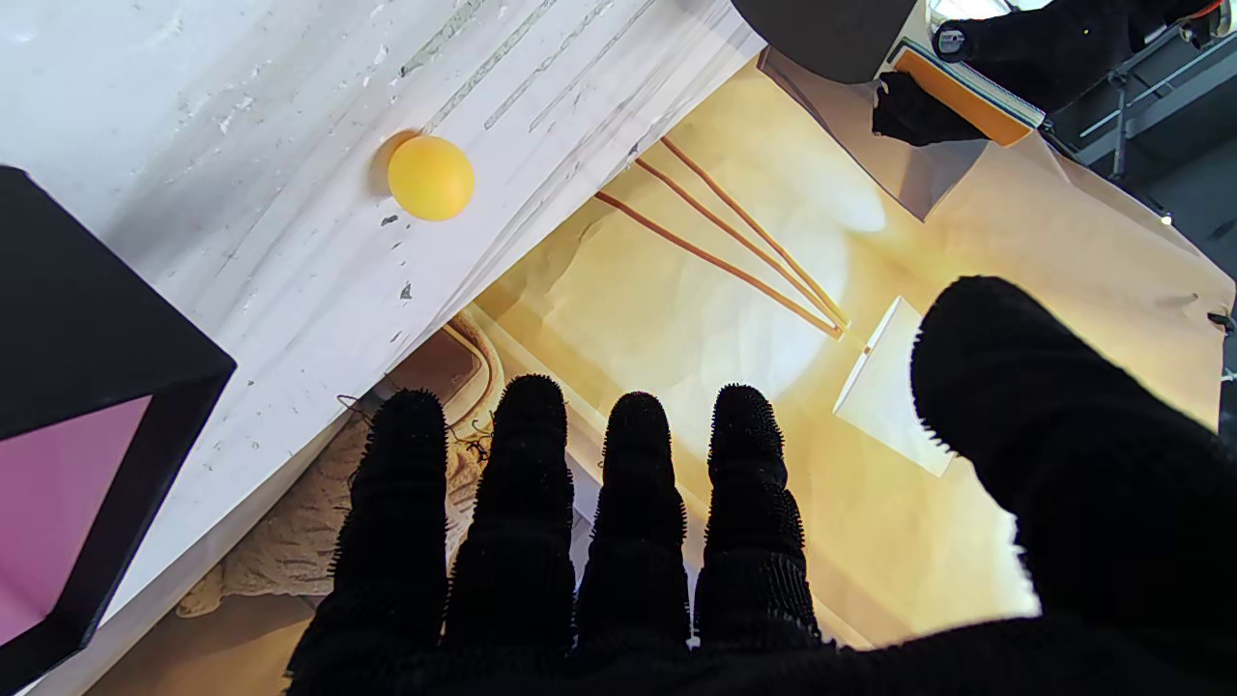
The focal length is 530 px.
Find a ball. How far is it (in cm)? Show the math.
Location: (430, 178)
Edge pixels: (397, 202), (464, 154)
Apparent size = √((464 − 397)² + (202 − 154)²) = 82 px
Real size ≈ 4.0 cm
Depth = focal length × real size / apparent size = 530 × 4.0 / 82 = 25.9 cm
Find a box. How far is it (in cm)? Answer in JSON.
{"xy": [88, 405], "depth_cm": 9.6}
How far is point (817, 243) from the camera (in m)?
0.765
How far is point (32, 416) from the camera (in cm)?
8.8
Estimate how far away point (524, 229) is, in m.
0.495
